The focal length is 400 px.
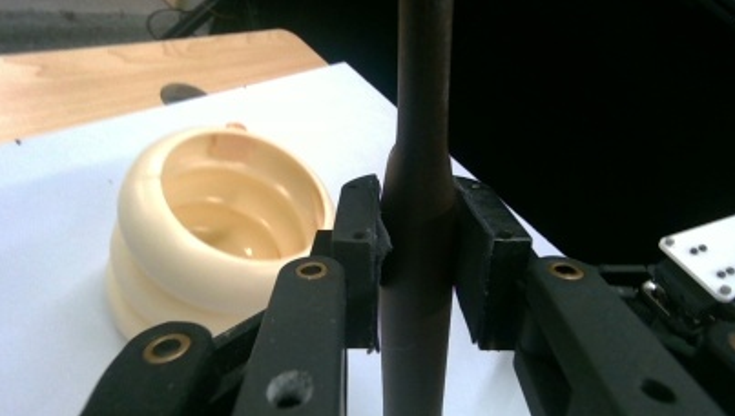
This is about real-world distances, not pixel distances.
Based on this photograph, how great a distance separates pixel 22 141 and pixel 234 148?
0.151 meters

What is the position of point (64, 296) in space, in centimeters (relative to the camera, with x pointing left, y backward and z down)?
(16.2, -21.2, 4.7)

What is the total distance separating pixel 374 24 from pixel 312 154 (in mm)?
931

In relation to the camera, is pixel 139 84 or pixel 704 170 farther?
pixel 704 170

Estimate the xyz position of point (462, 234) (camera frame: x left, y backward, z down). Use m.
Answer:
(-0.022, -0.093, 0.006)

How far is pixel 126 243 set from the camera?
16.4cm

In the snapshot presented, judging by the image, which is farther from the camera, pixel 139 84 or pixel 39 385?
pixel 139 84

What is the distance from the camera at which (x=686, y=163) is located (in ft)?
2.950

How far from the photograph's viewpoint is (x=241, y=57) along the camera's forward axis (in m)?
0.474

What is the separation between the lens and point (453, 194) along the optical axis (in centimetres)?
9.4

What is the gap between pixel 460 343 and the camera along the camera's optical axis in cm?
33.4

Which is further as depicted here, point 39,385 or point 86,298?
point 86,298

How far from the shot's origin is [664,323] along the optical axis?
0.984 feet

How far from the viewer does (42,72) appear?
1.047 feet

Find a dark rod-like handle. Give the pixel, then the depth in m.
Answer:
[422, 123], 0.086 m

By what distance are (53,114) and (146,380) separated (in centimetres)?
33.7

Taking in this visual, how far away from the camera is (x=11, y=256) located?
0.211 m

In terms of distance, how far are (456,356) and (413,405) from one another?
0.230 m
